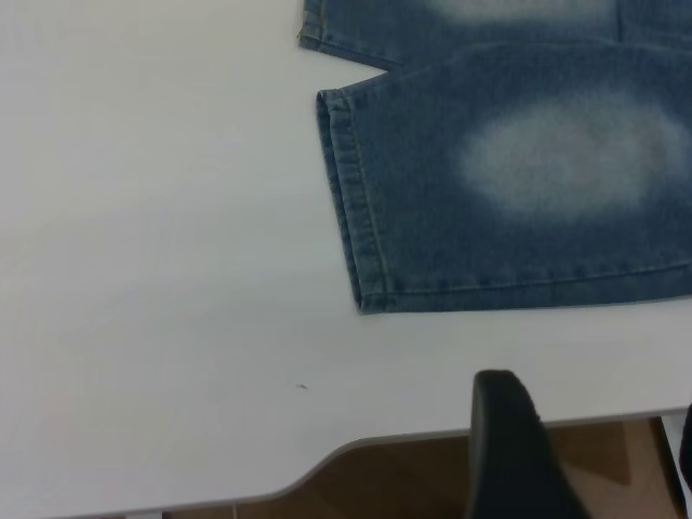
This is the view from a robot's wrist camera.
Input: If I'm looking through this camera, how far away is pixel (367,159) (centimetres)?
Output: 46.0
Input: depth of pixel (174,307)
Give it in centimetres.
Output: 41.1
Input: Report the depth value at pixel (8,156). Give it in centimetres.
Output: 43.5
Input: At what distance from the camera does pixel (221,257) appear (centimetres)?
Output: 42.8
